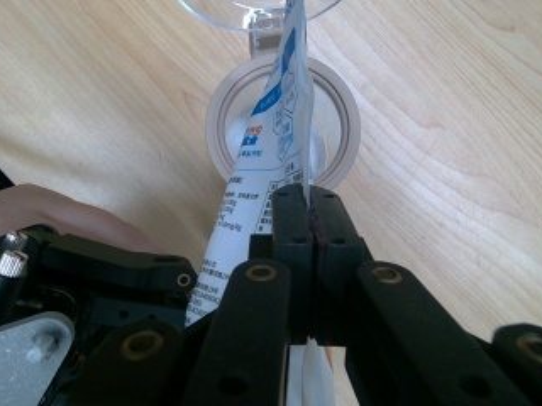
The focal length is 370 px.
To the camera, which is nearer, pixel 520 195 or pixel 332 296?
pixel 332 296

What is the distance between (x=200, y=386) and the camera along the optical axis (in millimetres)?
49

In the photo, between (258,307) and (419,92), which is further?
(419,92)

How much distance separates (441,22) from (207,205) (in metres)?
0.229

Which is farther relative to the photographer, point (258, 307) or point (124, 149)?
point (124, 149)

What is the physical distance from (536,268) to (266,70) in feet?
0.848

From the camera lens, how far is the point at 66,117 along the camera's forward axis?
10.77 inches

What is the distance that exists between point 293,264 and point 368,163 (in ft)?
0.701

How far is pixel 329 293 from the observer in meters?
0.083

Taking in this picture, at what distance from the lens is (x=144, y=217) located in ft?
0.900

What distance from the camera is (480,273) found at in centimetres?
28.2

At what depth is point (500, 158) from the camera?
0.283m

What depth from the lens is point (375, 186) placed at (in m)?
0.280

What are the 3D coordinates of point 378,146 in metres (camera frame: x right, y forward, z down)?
(0.082, 0.281, -0.043)

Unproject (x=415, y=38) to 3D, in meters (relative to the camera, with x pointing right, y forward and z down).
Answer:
(0.112, 0.283, -0.128)

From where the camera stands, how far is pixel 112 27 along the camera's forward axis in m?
0.276

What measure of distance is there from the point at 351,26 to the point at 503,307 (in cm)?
24.7

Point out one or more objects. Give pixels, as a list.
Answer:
- glass [253,9]
